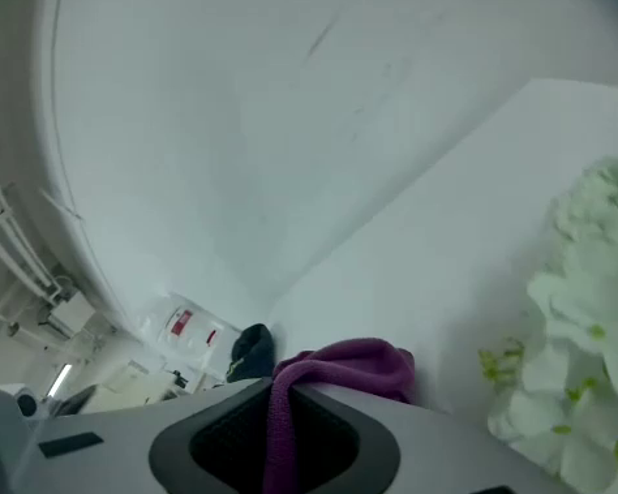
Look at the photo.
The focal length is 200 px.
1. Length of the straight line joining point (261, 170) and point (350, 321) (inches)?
Taking depth into account, point (261, 170) and point (350, 321) are 15.8 inches apart.
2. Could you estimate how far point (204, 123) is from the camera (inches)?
The range from the camera to point (204, 123) is 16.7 inches.
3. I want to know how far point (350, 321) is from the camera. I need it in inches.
The range from the camera to point (350, 321) is 11.8 inches.
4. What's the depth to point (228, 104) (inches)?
Point (228, 104) sits 15.3 inches from the camera.
